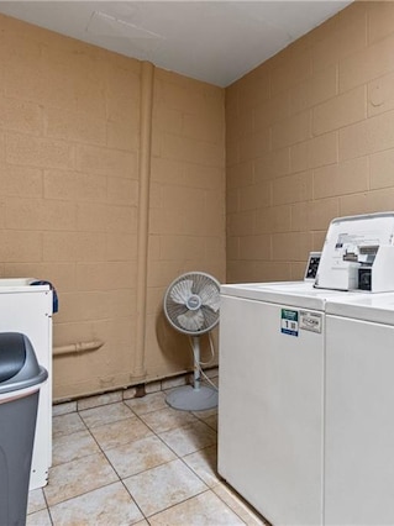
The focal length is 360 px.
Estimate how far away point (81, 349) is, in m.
2.488
